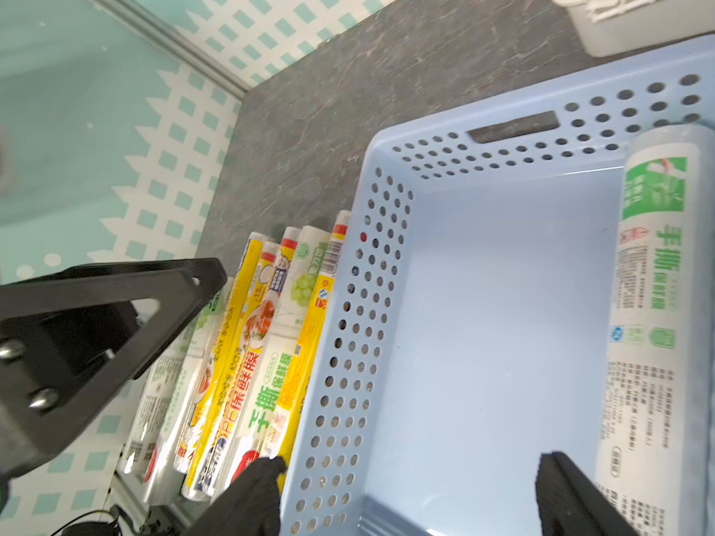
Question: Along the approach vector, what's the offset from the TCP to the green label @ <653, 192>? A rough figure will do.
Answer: The fingertips would come level with the green label @ <653, 192> after a forward move of 15 centimeters.

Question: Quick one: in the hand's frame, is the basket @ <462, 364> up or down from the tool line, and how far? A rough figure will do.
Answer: For the arm to point straight at the basket @ <462, 364>, its up/down shift in the gripper's frame is 11 centimeters down.

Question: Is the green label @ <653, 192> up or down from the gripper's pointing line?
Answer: For pointing at the green label @ <653, 192>, the required vertical shift in the gripper's own frame is up.

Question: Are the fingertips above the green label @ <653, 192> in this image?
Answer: No.

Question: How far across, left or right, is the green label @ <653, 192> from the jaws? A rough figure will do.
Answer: For the fingers to line up with the green label @ <653, 192>, the hand should shift 14 centimeters right.

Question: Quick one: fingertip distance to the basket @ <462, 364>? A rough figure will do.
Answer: The basket @ <462, 364> lies roughly 22 centimeters from the fingertips.

